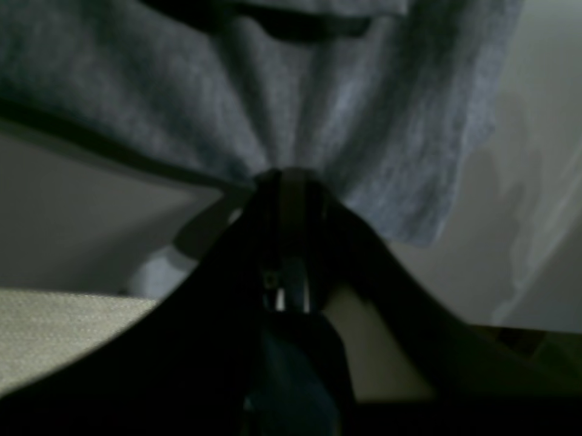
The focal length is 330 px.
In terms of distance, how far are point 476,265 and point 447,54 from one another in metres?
0.145

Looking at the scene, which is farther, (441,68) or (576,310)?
(576,310)

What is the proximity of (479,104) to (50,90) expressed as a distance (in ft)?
0.502

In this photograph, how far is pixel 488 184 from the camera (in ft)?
0.601

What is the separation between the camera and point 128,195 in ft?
0.326

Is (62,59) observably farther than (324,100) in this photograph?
No

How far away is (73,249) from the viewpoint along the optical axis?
0.098 meters

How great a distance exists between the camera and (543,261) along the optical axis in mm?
260

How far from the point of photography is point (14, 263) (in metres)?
0.093

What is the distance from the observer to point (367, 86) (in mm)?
113

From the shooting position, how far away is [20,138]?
83mm

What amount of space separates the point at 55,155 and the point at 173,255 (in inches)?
1.73

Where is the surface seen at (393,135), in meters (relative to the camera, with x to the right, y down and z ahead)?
(0.038, -0.031, 0.122)

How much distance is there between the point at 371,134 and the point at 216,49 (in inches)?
2.34

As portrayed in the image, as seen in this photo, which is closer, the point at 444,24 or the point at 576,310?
the point at 444,24

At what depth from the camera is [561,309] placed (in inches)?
12.74

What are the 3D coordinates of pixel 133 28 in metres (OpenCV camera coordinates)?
(-0.037, -0.045, 0.079)

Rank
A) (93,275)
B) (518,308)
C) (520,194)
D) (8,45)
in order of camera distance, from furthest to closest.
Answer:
(518,308) → (520,194) → (93,275) → (8,45)

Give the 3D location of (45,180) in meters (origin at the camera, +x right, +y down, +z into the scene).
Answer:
(-0.064, -0.010, 0.089)

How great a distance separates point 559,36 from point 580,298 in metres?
0.301

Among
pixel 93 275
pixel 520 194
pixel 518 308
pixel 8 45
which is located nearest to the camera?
pixel 8 45

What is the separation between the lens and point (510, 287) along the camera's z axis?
25.1cm
